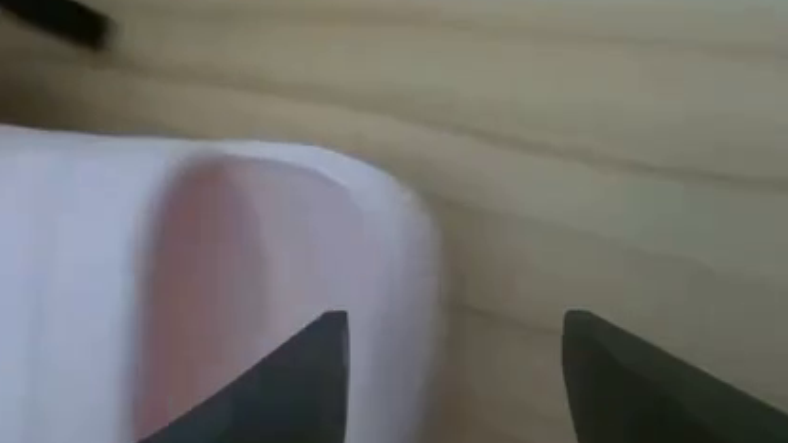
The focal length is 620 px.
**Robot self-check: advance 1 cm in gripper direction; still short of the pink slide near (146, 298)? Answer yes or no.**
yes

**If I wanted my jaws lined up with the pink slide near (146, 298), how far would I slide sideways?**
My estimate is 6.6 cm left.

